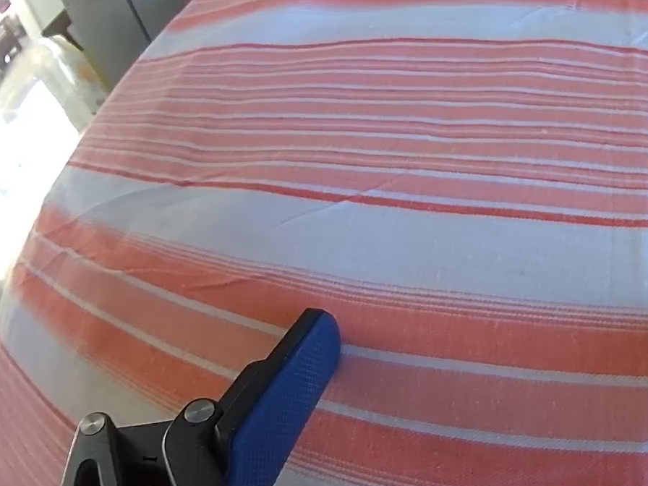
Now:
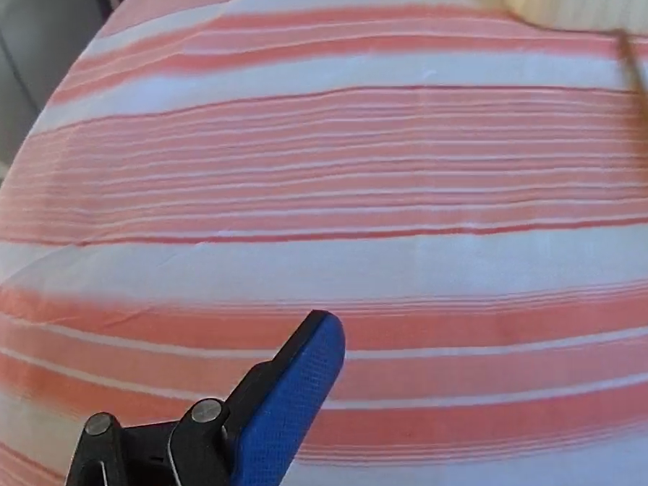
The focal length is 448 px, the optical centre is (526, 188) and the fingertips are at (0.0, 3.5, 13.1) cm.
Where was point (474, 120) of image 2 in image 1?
out of view
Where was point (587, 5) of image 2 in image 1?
out of view
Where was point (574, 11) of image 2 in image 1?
out of view
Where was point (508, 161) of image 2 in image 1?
out of view
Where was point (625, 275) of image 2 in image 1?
out of view
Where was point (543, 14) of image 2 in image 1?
out of view
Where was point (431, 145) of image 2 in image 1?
out of view
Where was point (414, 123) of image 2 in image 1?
[628, 90]
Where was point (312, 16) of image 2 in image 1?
out of view
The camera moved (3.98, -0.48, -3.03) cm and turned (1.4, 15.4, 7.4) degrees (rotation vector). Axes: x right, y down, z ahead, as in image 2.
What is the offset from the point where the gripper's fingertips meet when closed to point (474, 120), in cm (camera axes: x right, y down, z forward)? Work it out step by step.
In image 1: out of view, so can't triangulate
Depth by eye ≈ 19.9 cm
Right of the camera = (x - centre x) * depth / focal length = (474 - 526) * 19.9 / 448 = -2.3 cm
Down from the camera = (y - centre y) * depth / focal length = (120 - 188) * 19.9 / 448 = -3.0 cm
Offset = (right, down, depth) - fingertips = (-2.3, -3.0, 19.9) - (0.0, 3.5, 13.1) = (-2.3, -6.5, 6.8) cm
Between the fingers? no
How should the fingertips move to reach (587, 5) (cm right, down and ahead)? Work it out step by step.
In image 1: out of view, so can't triangulate
Depth by eye ≈ 24.3 cm
Right of the camera ≈ 3.5 cm
Down from the camera ≈ -10.7 cm
Offset = (right, down, depth) - fingertips = (3.5, -10.7, 24.3) - (0.0, 3.5, 13.1) = (3.5, -14.2, 11.2) cm
Between the fingers? no
